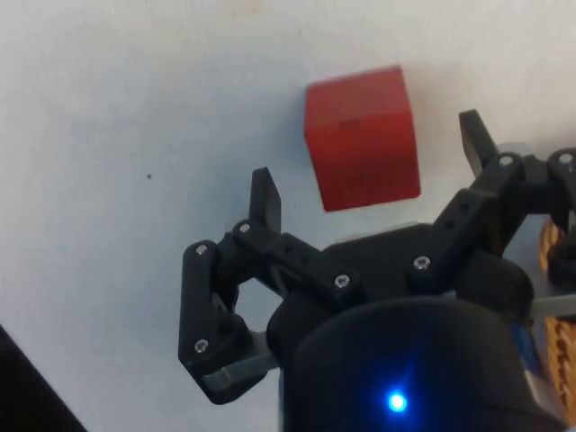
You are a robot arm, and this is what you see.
**Question:** Measure longest side of the red block. Answer in centimetres. Digits only.
**Answer:** 6.7

**Question:** Confirm or deny: the red block is wider than 9 cm. Return a boolean.
**Answer:** false

**Question:** i need the depth for the red block
Answer in centimetres. Digits only.
**Answer:** 24.7

